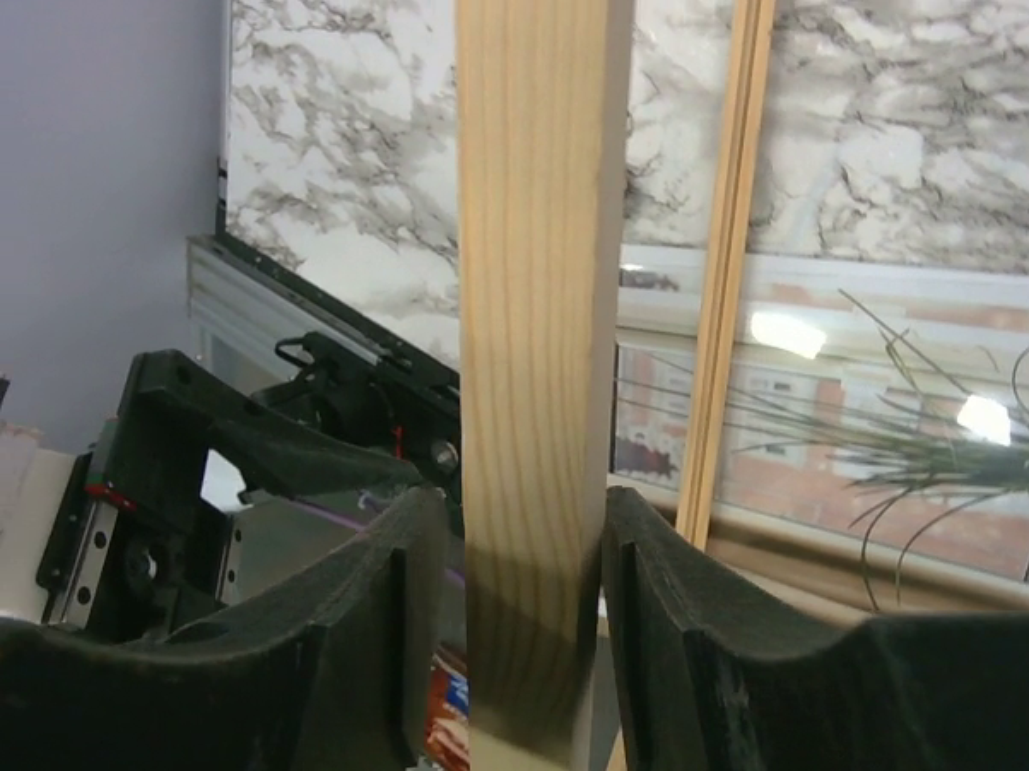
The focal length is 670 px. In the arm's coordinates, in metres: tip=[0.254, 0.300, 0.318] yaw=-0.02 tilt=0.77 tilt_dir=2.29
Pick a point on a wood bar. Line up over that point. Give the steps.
Wood bar: at (540, 62)
Spot straight below the gripper: (822, 298)
Error right in the picture ≈ 0.024 m (as if seen from straight overhead; perspective puts the point's pixel left of the landing spot)
Error up in the picture ≈ 0.082 m
Picture right, in the arm's axes = (cos(yaw), sin(yaw)) = (cos(-0.02), sin(-0.02)) = (1.000, -0.020)
Picture up, in the arm's axes = (-sin(yaw), cos(yaw)) = (0.020, 1.000)
Move = error right × picture right + error up × picture up = 0.024 × (1.000, -0.020) + 0.082 × (0.020, 1.000) = (0.026, 0.082) m
New position = tip + move = (0.254, 0.300) + (0.026, 0.082) = (0.280, 0.382) m
Distance to move = √(0.026² + 0.082²) = 0.086 m
Lined up to begin with (within 0.02 m)? 0.086 ≥ 0.02, so no
